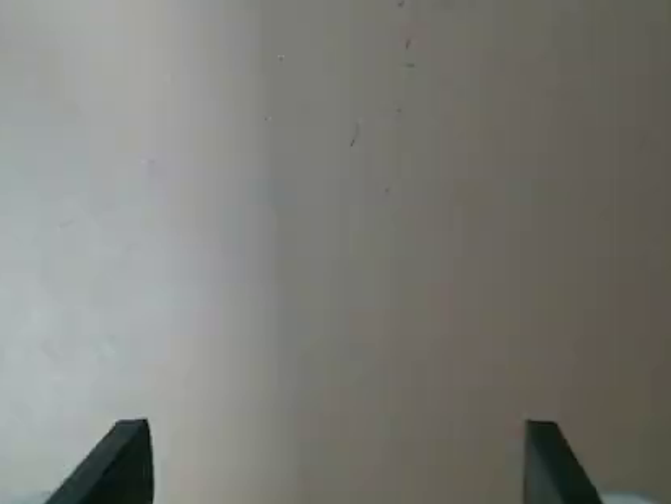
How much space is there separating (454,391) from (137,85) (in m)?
0.418

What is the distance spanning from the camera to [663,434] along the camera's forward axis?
59.7 cm

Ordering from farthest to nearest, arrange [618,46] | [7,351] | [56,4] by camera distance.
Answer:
1. [7,351]
2. [56,4]
3. [618,46]

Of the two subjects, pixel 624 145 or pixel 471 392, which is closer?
pixel 624 145

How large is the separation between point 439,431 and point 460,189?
237 mm

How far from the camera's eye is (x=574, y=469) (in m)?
0.115

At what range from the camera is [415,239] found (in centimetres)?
59.0

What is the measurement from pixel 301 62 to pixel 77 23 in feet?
0.701

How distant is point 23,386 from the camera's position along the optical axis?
2.156 ft

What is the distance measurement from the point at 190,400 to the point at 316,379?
127 mm

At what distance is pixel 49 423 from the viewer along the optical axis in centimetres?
66.1

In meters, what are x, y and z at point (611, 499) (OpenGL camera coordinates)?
(0.271, -0.242, -0.613)

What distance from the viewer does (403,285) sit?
0.599 metres

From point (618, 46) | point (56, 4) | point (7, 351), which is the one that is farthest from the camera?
point (7, 351)

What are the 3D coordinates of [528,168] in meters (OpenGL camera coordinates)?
(0.179, 0.077, -0.568)

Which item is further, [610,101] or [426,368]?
[426,368]

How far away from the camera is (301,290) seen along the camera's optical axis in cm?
61.0

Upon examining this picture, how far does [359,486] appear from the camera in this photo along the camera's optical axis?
2.096 feet

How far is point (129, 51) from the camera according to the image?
0.587 meters

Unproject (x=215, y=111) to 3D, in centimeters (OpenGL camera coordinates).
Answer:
(-11.2, 13.2, -58.9)

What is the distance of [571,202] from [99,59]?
0.460 m

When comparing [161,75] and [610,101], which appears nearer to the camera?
[610,101]

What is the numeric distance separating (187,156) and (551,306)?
14.63 inches
